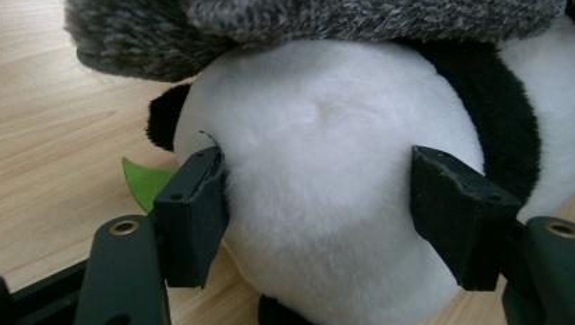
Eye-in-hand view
Weighing the surface at (189, 269) against the surface at (151, 148) for camera distance, the nearer is the surface at (189, 269).
Weighing the surface at (52, 53) against the surface at (388, 18) for camera distance, the nearer is the surface at (388, 18).
Weighing the surface at (244, 261) against the surface at (486, 56) for camera distance, the nearer is the surface at (244, 261).
By my estimate, the surface at (307, 314) is 9.4 centimetres from the camera.
distance from the surface at (151, 148) to the surface at (388, 18) is roughly 15.0 centimetres
The actual distance between the surface at (307, 314) and the surface at (189, 269) is close to 4.3 centimetres.
